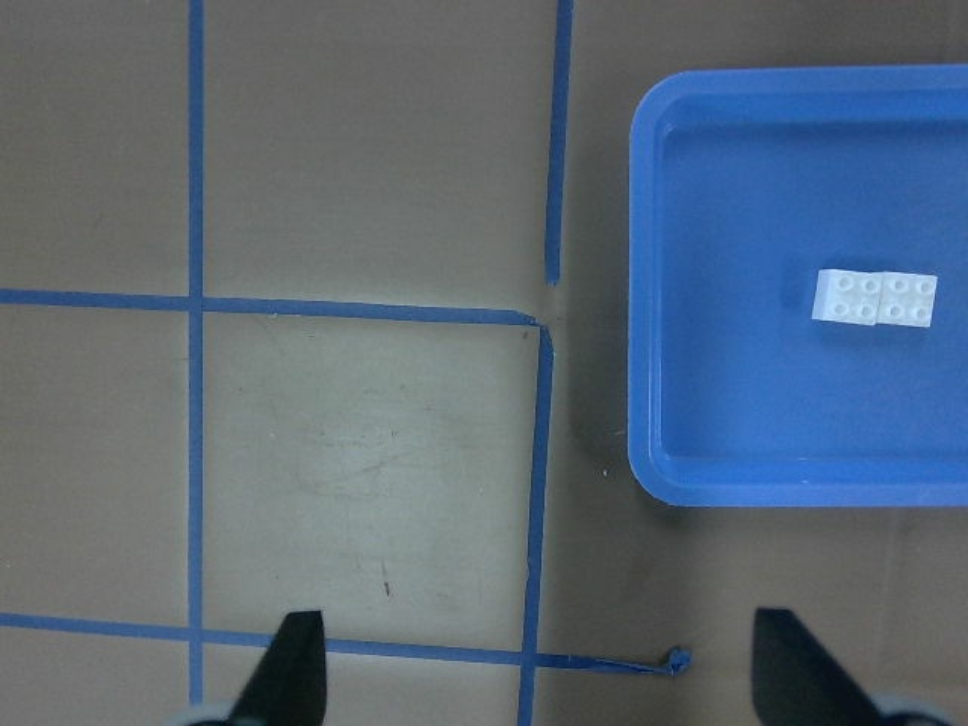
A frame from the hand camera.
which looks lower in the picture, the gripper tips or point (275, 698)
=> point (275, 698)
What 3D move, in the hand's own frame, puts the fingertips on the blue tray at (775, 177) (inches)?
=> right by 6.7 inches, then up by 5.7 inches, then forward by 12.2 inches
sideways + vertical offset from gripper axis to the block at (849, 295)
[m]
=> right by 0.210 meters, then up by 0.069 meters
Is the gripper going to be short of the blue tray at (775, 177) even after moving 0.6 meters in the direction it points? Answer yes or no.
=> no
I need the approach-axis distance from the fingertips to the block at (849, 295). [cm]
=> about 28.7 centimeters
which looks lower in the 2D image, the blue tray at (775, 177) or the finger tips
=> the finger tips
